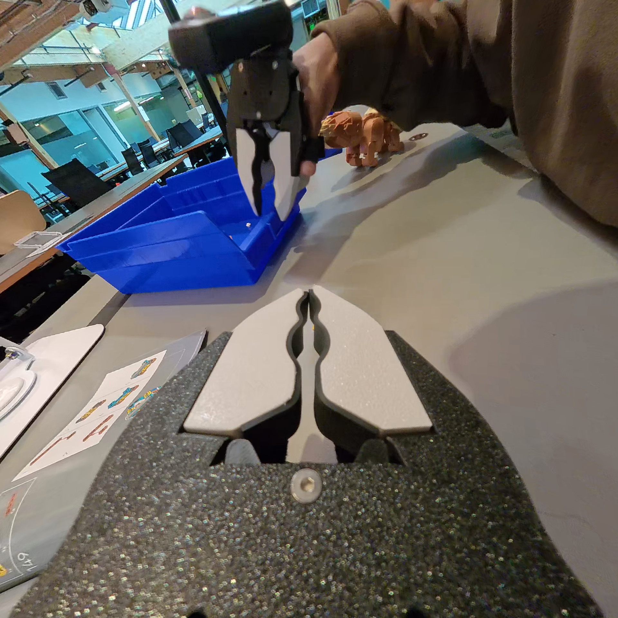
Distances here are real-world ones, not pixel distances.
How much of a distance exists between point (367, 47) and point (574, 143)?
21.4 centimetres

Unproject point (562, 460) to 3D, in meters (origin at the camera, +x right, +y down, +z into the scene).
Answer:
(0.117, 0.070, 0.120)

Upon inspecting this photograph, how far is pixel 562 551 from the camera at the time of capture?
10.2cm

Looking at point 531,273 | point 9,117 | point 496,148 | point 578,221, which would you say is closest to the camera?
point 531,273

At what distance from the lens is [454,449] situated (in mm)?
59

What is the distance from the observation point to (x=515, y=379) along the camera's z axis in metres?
0.149

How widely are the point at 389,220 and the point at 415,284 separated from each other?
123 mm

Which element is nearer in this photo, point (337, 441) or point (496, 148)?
point (337, 441)

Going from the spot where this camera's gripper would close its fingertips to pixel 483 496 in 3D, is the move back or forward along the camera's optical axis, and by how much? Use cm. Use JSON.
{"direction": "back", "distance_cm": 9.3}

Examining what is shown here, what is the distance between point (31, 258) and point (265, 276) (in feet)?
5.803

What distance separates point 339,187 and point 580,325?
38.3cm

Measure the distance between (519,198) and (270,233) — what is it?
0.268 meters

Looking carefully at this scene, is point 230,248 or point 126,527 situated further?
point 230,248

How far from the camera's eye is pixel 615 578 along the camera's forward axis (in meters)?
0.094

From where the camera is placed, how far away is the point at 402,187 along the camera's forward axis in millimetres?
371

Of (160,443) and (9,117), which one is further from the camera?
(9,117)

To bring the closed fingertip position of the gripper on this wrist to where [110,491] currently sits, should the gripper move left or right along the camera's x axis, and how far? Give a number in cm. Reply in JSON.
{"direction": "left", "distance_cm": 3.9}

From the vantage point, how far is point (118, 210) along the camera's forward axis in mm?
425

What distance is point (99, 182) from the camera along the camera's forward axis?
2559 millimetres

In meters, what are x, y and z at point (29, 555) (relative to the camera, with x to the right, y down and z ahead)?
(-0.158, 0.140, 0.147)

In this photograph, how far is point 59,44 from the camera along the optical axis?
15.874 feet

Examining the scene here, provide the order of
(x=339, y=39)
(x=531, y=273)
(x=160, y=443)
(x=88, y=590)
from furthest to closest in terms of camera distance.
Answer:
1. (x=339, y=39)
2. (x=531, y=273)
3. (x=160, y=443)
4. (x=88, y=590)

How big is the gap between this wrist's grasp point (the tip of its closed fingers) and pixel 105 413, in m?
0.203

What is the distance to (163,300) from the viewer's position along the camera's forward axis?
368mm

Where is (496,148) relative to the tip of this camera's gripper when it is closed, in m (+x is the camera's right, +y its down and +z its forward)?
(0.258, -0.211, 0.212)

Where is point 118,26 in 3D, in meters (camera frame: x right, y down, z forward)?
(-3.611, -5.366, 4.926)

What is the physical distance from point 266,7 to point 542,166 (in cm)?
27.9
